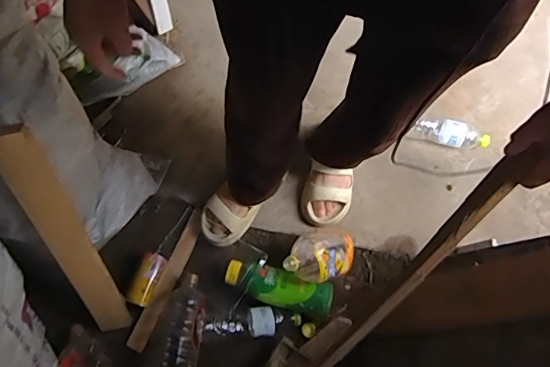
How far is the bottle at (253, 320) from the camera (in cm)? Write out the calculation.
Endpoints: (204, 322), (304, 322)
Real size ~ 21.7 cm
Size in pixels = 304 - 204 = 100 px
Focal length ~ 460 px
Depth = focal length * real size / size in pixels = 460 * 21.7 / 100 = 99.8 cm
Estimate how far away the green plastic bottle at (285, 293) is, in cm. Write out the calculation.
Endpoints: (225, 270), (331, 304)
Real size ~ 24.8 cm
Size in pixels = sqrt((331 - 225)**2 + (304 - 270)**2) = 111 px
Depth = focal length * real size / size in pixels = 460 * 24.8 / 111 = 102.8 cm
